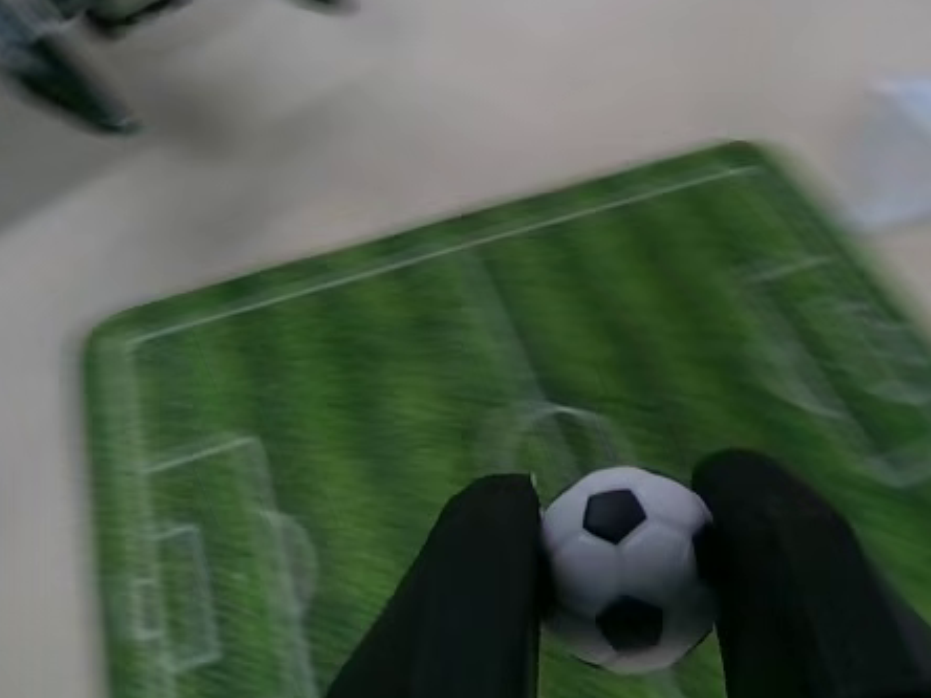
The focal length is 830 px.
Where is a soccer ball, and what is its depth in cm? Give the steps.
Location: (630, 571)
Edges: (626, 466), (631, 673)
Span in pixels = √((631 - 626)² + (673 - 466)²) = 207 px
Physical span ≈ 2.2 cm
Depth = focal length × physical span / span in pixels = 830 × 2.2 / 207 = 8.8 cm
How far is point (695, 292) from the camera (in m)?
0.24
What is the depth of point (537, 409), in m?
0.22
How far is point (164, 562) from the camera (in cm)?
20.1
